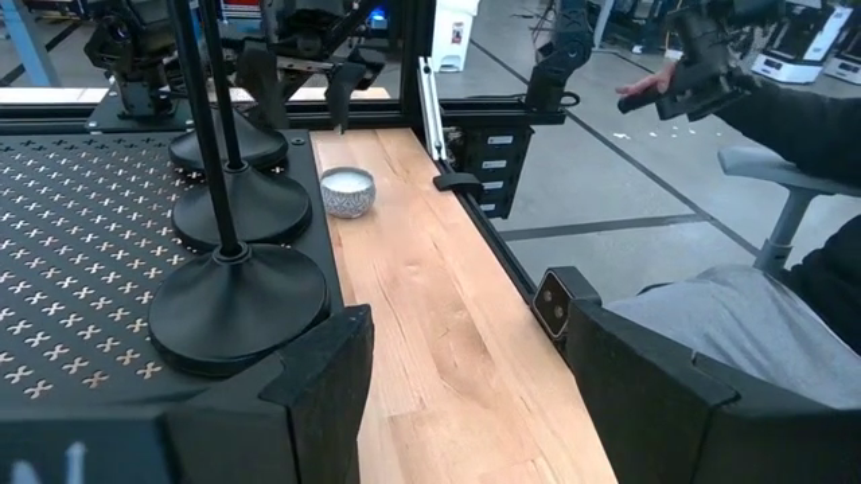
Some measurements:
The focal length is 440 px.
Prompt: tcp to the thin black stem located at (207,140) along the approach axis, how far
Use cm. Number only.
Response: 5

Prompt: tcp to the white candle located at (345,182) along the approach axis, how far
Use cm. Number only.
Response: 38

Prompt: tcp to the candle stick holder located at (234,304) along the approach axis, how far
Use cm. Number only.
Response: 5

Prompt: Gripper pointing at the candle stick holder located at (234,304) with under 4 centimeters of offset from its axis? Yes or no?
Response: No

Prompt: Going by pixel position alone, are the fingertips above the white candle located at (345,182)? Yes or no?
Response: No

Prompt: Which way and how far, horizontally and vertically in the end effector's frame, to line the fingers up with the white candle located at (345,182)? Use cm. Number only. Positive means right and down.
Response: (-11, 4)

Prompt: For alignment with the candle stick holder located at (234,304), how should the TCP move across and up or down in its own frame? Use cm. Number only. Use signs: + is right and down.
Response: (-8, 2)

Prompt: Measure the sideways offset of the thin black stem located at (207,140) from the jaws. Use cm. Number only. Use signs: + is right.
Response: -8

